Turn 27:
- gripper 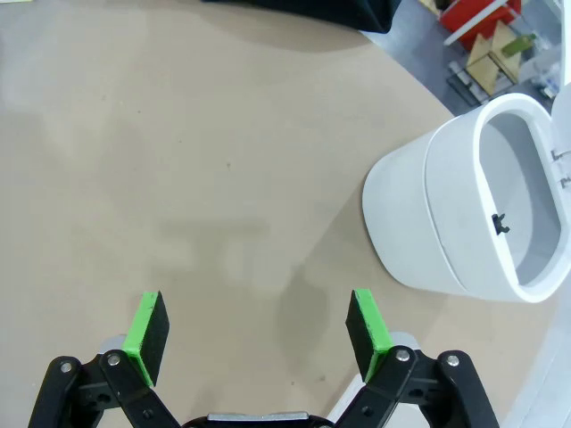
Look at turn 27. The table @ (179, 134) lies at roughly 0.244 m from the camera.
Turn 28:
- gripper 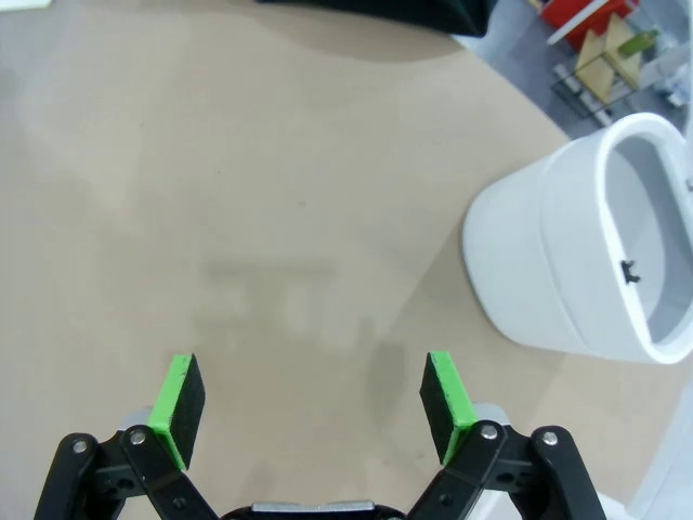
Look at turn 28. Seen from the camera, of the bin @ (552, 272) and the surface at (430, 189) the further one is the surface at (430, 189).
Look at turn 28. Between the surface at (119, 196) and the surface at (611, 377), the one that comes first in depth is the surface at (119, 196).
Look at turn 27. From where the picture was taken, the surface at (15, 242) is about 0.203 m away.
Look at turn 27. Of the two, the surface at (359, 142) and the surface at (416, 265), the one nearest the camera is the surface at (416, 265).
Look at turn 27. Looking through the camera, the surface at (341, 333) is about 0.263 m away.
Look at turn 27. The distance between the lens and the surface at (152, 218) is 0.235 m.
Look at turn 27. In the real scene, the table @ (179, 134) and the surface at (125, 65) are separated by 0.087 m, point to point.
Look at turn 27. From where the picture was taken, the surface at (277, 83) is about 0.268 m away.
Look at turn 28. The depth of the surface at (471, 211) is 0.270 m.
